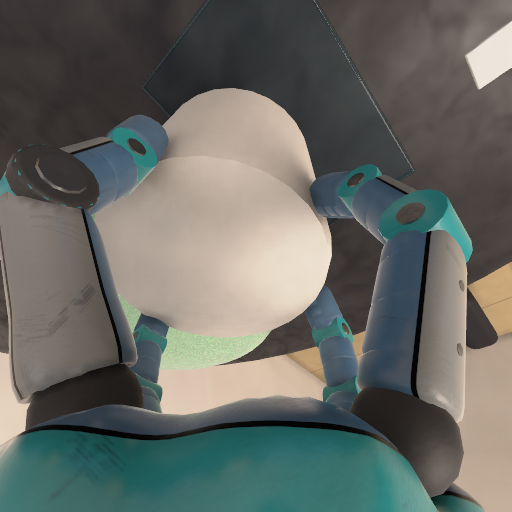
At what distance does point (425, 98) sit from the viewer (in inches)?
8.85

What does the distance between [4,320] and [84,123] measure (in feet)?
1.174

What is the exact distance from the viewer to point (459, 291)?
54mm

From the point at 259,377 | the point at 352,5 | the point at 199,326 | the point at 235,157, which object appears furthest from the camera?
the point at 259,377

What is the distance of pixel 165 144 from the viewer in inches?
3.76

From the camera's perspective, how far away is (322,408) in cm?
3.5

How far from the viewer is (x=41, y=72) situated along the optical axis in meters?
0.227

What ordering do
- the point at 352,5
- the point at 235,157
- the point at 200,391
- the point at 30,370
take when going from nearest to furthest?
1. the point at 30,370
2. the point at 235,157
3. the point at 352,5
4. the point at 200,391

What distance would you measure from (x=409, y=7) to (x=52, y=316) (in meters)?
0.261

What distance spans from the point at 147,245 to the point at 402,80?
22.3cm

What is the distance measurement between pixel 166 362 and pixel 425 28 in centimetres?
40.1

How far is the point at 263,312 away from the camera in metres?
0.134

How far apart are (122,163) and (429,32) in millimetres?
235

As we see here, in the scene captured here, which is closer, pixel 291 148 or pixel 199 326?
pixel 291 148

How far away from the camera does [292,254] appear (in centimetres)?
11.3

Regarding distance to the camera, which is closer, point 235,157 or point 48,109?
point 235,157

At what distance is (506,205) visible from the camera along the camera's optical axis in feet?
0.911

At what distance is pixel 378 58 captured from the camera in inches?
8.28

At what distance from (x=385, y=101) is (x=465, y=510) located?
0.825ft

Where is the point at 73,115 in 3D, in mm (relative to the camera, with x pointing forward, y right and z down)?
(246, -152, -117)

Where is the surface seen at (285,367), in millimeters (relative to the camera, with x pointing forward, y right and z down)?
(1704, 170, 644)

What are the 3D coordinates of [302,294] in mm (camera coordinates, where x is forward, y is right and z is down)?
(129, 20, 17)

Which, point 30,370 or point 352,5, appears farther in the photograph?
point 352,5
